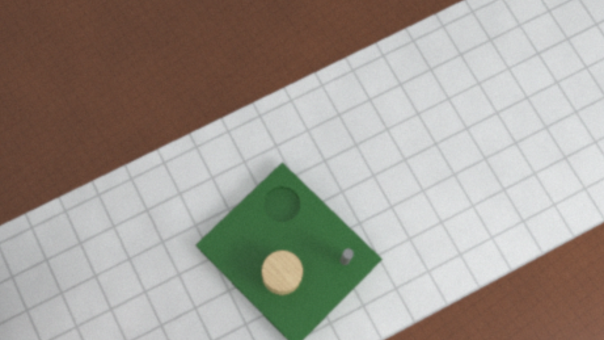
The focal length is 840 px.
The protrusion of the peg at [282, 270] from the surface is 2 centimetres.
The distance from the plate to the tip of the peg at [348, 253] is 3 centimetres.
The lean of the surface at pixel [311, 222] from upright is 90°.
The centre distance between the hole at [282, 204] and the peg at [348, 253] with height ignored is 7 centimetres.
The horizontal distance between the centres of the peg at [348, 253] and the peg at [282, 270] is 5 centimetres.
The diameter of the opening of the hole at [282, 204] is 3 centimetres.
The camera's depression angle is 74°.
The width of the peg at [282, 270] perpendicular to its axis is 3 centimetres.
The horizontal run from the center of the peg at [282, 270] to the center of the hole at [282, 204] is 6 centimetres.
